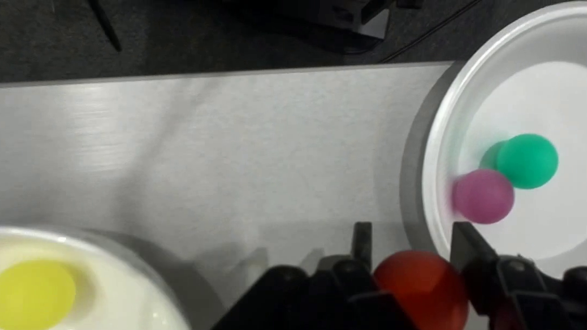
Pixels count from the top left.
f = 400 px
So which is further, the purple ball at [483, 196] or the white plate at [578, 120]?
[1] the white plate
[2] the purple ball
1

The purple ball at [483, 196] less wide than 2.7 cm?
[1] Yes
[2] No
2

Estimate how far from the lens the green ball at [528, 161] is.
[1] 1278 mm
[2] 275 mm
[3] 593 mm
2

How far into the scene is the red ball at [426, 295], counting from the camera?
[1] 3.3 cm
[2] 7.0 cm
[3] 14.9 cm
3

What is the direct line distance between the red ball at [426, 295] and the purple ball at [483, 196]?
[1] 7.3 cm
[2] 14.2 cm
2

